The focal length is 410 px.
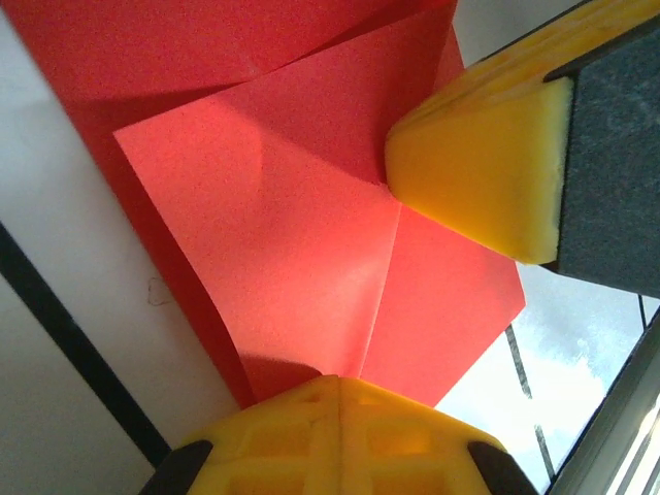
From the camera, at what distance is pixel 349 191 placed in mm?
89

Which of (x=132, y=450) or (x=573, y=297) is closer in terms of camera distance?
(x=132, y=450)

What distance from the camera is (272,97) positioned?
0.077 metres

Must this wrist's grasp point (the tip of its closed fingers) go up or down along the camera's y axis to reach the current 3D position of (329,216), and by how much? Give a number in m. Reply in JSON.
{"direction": "up", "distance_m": 0.041}

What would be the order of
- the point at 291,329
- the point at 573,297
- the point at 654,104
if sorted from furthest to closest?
1. the point at 573,297
2. the point at 291,329
3. the point at 654,104

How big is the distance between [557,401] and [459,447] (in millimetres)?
122

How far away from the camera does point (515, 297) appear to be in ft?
0.441

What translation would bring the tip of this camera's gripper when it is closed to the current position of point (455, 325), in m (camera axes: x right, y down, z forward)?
(0.035, -0.013, 0.023)

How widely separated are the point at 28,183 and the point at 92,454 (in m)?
0.045

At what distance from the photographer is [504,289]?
13.0 cm

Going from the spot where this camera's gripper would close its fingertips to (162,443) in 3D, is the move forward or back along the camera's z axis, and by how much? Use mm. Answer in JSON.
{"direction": "back", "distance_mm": 19}

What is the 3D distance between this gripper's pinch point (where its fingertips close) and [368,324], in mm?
19

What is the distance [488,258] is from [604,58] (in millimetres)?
71

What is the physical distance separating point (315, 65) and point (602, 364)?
0.182 meters

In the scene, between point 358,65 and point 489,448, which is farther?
point 358,65

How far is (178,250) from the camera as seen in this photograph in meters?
0.071

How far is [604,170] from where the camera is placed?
0.067 metres

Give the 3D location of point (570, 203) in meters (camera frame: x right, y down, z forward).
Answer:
(0.042, -0.008, 0.070)

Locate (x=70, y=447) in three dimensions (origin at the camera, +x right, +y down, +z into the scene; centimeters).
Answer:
(-4.2, 3.2, 6.6)

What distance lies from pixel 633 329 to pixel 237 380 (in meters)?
0.205

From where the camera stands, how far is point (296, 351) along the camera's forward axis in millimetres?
84

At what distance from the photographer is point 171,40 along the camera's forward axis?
70 millimetres

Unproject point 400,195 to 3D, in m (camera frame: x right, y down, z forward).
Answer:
(0.017, -0.012, 0.093)

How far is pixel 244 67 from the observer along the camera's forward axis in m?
0.076

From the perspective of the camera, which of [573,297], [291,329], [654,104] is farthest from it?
[573,297]

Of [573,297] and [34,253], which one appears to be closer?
[34,253]

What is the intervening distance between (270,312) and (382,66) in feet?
0.194
